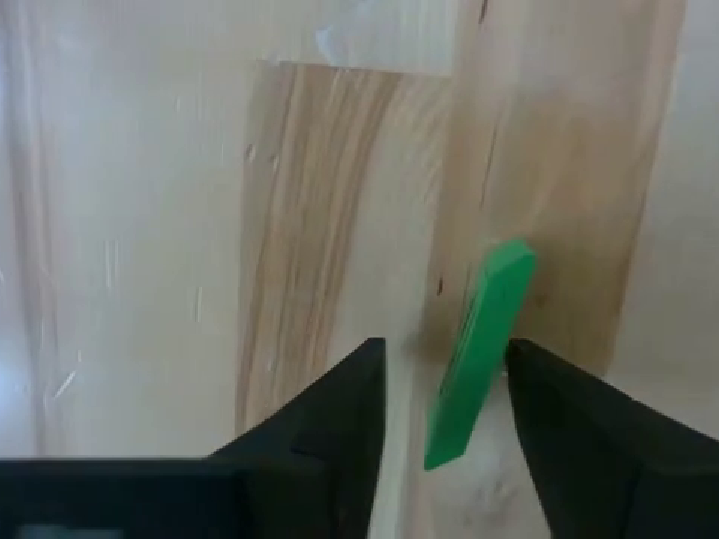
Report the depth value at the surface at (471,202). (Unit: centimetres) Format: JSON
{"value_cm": 10.8}
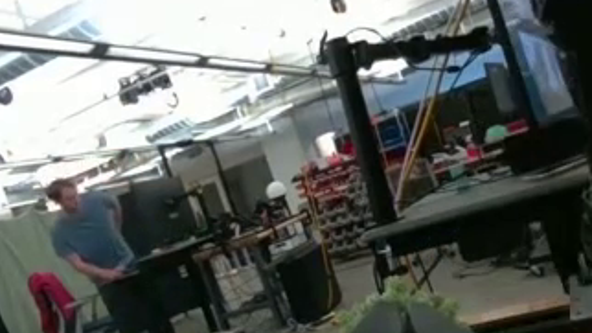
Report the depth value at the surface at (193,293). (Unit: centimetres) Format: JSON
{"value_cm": 414.0}
